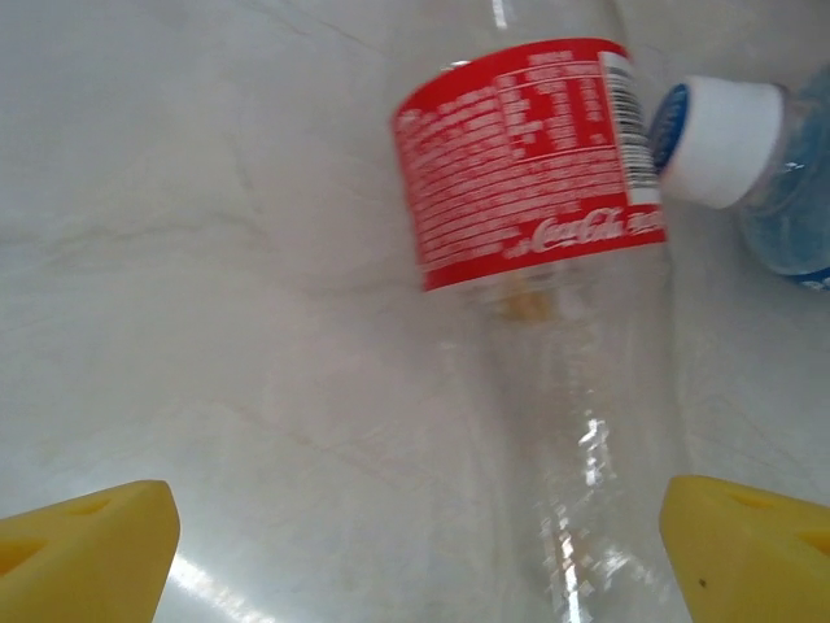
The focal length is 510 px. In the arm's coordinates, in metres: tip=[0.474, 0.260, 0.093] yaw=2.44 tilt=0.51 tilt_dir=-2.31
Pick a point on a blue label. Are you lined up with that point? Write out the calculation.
Blue label: at (669, 120)
Where the gripper would land: (410, 431)
Offset right in the image: about 0.065 m
Offset up in the image: about 0.085 m
Image right, in the arm's axes = (cos(yaw), sin(yaw)) = (cos(2.44), sin(2.44)) = (-0.764, 0.645)
Image up, in the arm's axes = (-sin(yaw), cos(yaw)) = (-0.645, -0.764)
Move = offset right * image right + offset up * image up = 0.065 * (-0.764, 0.645) + 0.085 * (-0.645, -0.764) = (-0.104, -0.023) m
New position = tip + move = (0.474, 0.260) + (-0.104, -0.023) = (0.370, 0.237) m
Distance to move = sqrt((-0.104)^2 + (-0.023)^2) = 0.107 m
Lined up (within 0.02 m)? 0.107 >= 0.02, so no
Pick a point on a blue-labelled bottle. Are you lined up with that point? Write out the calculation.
Blue-labelled bottle: at (739, 146)
Where the gripper would land: (410, 431)
Offset right in the image: about 0.078 m
Offset up in the image: about 0.075 m
Image right, in the arm's axes = (cos(yaw), sin(yaw)) = (cos(2.44), sin(2.44)) = (-0.764, 0.645)
Image up, in the arm's axes = (-sin(yaw), cos(yaw)) = (-0.645, -0.764)
Move = offset right * image right + offset up * image up = 0.078 * (-0.764, 0.645) + 0.075 * (-0.645, -0.764) = (-0.108, -0.007) m
New position = tip + move = (0.474, 0.260) + (-0.108, -0.007) = (0.366, 0.253) m
Distance to move = sqrt((-0.108)^2 + (-0.007)^2) = 0.108 m
Lined up (within 0.02 m)? 0.108 >= 0.02, so no
